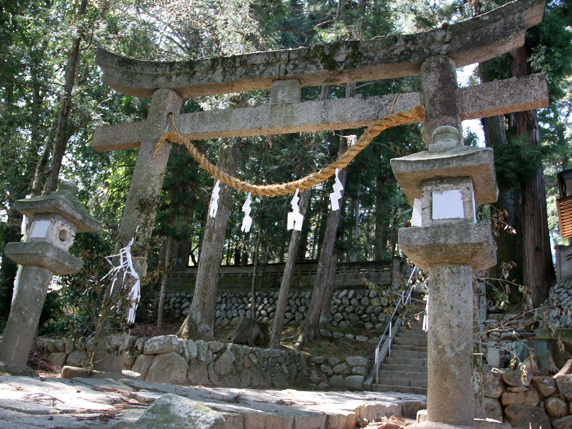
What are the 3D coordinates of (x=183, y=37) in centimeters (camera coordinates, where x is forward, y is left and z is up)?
(1291, 278, 480)

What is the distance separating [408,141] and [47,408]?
14.1 metres

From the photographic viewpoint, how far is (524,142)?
12.1 m

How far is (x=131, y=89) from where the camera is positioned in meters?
6.33

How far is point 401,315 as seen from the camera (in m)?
4.69

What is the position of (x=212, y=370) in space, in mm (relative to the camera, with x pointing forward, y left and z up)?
(8246, 1280, -2710)

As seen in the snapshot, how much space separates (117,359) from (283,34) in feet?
49.2

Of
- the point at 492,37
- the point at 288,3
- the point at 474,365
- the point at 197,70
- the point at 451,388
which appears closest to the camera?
the point at 451,388

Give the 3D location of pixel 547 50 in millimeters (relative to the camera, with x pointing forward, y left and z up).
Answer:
(11966, -6541, 4103)

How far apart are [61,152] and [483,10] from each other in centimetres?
1094

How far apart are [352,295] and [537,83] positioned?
11.6m

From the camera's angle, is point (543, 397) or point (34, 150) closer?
point (543, 397)

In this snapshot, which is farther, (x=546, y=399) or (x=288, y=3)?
(x=288, y=3)

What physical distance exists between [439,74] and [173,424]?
14.4 ft

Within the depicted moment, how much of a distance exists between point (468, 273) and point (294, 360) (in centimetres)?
778

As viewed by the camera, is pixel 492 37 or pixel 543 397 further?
pixel 543 397

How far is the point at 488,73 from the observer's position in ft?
45.7

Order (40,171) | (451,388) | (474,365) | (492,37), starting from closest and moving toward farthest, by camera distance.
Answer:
1. (451,388)
2. (474,365)
3. (492,37)
4. (40,171)

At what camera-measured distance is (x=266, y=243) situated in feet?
55.2

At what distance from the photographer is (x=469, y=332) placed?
3.44m

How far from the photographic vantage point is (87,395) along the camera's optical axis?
137 inches

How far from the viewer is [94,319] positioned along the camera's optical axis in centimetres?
521

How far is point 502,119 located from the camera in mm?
14059
